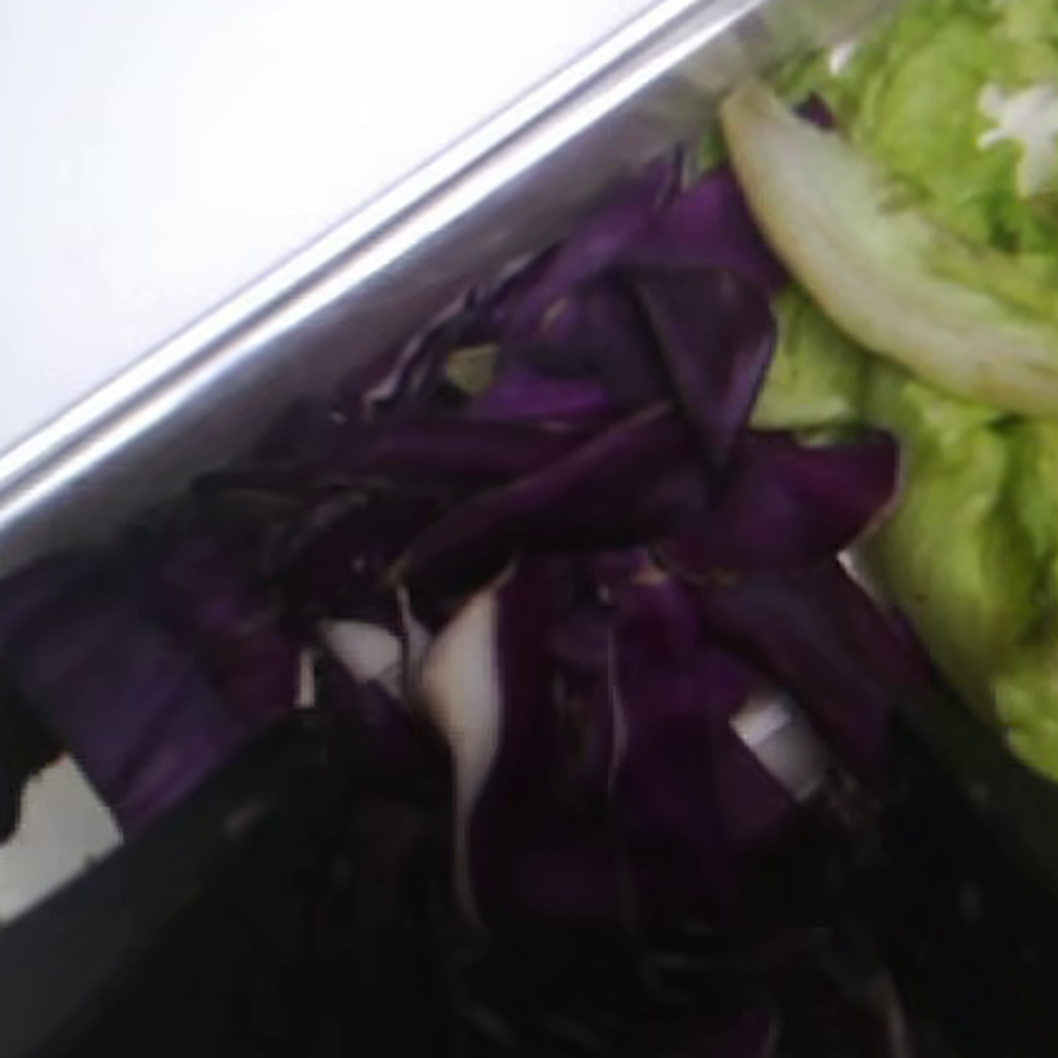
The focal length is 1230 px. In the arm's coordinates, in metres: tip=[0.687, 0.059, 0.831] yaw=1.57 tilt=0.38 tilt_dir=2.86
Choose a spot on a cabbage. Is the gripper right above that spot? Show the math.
Cabbage: pixel (586, 644)
Going straight down, the gripper lands at: (606, 763)
Offset right in the image ≈ -0.002 m
Offset up in the image ≈ 0.012 m
Image right, in the arm's axes = (cos(yaw), sin(yaw)) = (cos(1.57), sin(1.57)) = (0.001, 1.000)
Image up, in the arm's axes = (-sin(yaw), cos(yaw)) = (-1.000, 0.001)
Move = offset right × image right + offset up × image up = -0.002 × (0.001, 1.000) + 0.012 × (-1.000, 0.001) = (-0.012, -0.002) m
New position = tip + move = (0.687, 0.059) + (-0.012, -0.002) = (0.675, 0.057) m
Length of the move = √((-0.012)² + (-0.002)²) = 0.012 m
Lined up (within 0.02 m)? 0.012 < 0.02, so yes
